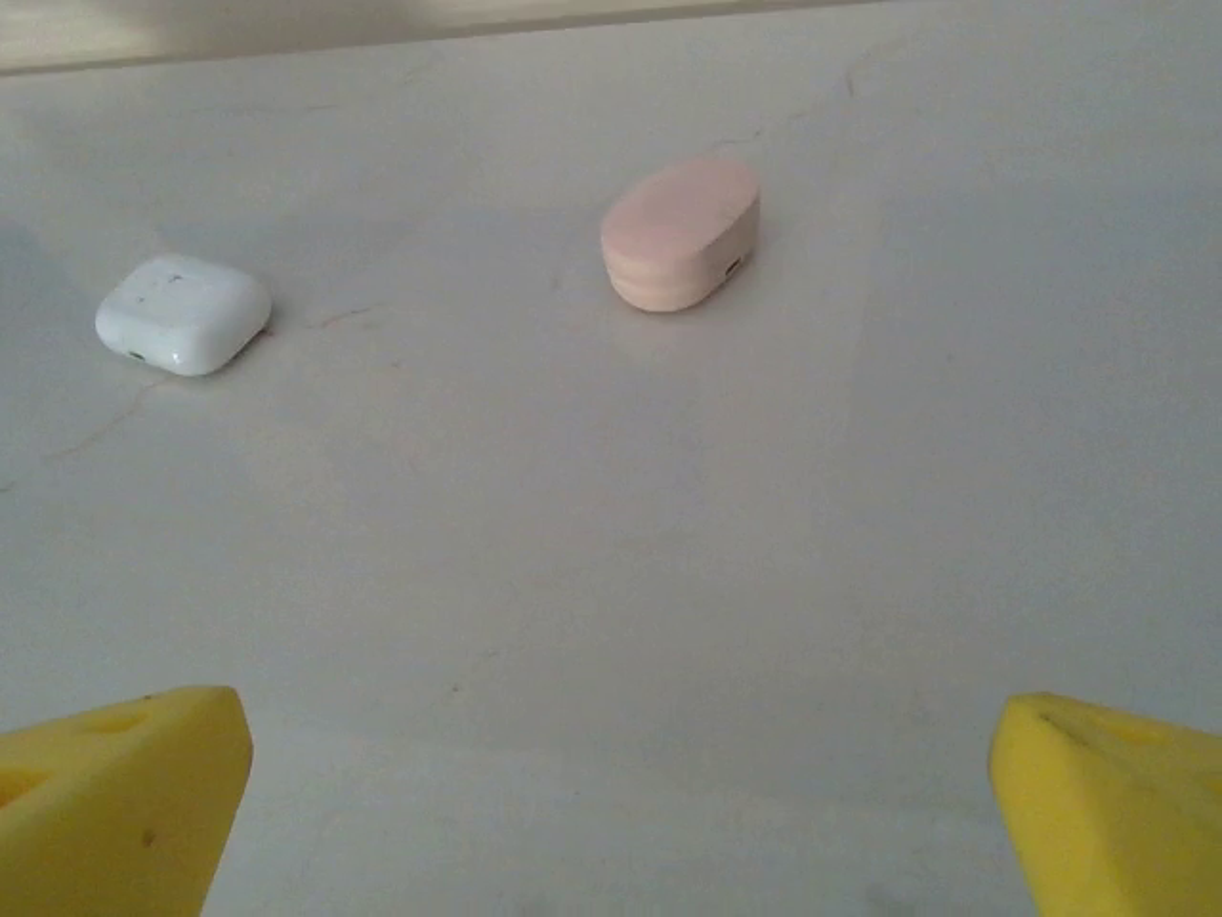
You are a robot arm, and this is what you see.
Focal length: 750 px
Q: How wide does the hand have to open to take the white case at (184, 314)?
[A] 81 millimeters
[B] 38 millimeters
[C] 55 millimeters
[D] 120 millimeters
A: [C] 55 millimeters
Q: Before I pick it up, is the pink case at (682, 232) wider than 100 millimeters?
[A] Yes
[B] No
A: [B] No
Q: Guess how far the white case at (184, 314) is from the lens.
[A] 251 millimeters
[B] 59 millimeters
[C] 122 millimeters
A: [A] 251 millimeters
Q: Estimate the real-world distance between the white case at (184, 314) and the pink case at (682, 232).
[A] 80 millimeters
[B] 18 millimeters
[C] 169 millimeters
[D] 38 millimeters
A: [C] 169 millimeters
